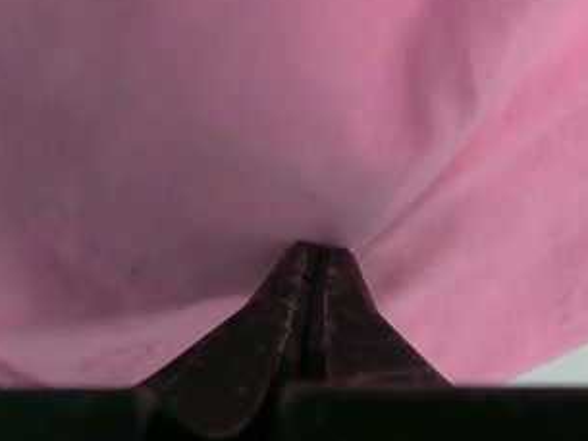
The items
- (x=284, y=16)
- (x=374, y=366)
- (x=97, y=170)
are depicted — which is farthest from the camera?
(x=97, y=170)

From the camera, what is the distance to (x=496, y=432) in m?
0.033

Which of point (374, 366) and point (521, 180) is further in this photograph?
point (521, 180)

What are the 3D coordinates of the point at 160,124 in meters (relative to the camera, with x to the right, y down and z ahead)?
(-0.023, -0.017, 0.135)

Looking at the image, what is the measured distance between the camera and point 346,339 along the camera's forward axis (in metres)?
0.096

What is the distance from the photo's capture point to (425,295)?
15.7 centimetres

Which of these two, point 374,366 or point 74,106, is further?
point 74,106

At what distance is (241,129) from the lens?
13.4cm

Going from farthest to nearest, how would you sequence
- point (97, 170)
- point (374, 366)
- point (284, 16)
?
point (97, 170) > point (284, 16) > point (374, 366)

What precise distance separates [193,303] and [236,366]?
2.77 inches

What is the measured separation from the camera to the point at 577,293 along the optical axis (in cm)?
16.0

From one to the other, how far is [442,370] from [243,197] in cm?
6.7

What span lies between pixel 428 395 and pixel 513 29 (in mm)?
97

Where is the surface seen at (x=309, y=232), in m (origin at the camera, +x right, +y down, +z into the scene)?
(0.003, 0.002, 0.145)

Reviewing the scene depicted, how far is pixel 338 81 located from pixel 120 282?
0.062 meters

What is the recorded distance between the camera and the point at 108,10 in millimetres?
122

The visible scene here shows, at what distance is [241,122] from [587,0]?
0.203 ft

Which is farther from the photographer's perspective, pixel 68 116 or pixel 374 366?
pixel 68 116

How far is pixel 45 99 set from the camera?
5.23 inches

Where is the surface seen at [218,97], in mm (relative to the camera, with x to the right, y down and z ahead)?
(-13, -21, 131)

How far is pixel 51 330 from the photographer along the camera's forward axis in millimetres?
163

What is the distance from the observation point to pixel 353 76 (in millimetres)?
127

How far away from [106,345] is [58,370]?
1.3cm
